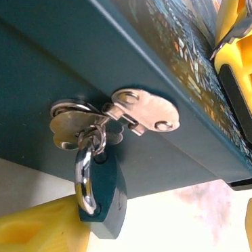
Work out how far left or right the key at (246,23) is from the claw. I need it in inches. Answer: 1.0 in to the right
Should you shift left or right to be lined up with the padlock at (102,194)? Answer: left
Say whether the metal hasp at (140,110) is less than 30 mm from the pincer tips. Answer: no
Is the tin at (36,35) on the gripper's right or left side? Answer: left
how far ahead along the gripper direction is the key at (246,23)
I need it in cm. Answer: 2.1 cm
